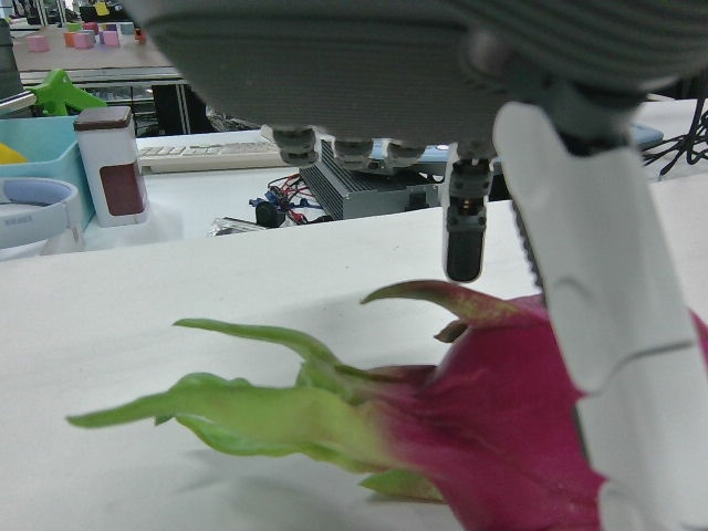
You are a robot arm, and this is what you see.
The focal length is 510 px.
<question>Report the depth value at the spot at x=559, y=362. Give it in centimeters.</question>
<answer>That's 16.2 centimeters.</answer>
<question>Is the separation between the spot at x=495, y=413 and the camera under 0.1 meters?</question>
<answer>no</answer>
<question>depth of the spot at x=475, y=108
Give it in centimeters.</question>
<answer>About 8.7 centimeters.</answer>
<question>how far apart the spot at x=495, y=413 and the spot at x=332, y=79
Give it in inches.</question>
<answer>I get 4.9 inches.</answer>
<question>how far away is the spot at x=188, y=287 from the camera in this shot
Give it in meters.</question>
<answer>Around 0.370 meters.</answer>
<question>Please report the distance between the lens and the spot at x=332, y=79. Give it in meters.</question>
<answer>It's roughly 0.083 meters from the lens.</answer>
